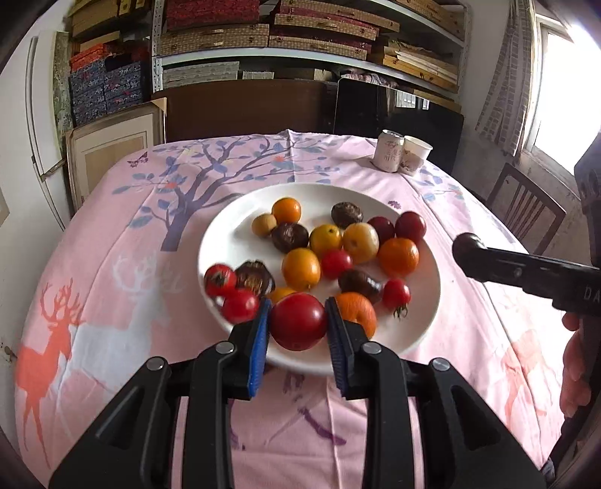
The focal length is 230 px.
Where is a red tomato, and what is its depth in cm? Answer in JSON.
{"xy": [298, 322], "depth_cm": 10.3}
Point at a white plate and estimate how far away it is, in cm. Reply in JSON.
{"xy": [240, 210], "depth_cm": 27.3}
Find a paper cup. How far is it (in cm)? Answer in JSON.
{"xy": [415, 155], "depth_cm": 45.5}
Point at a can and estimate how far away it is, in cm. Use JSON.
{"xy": [390, 150], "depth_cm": 45.4}
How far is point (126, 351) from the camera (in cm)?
15.3
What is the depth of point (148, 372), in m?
0.057
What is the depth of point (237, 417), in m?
0.137
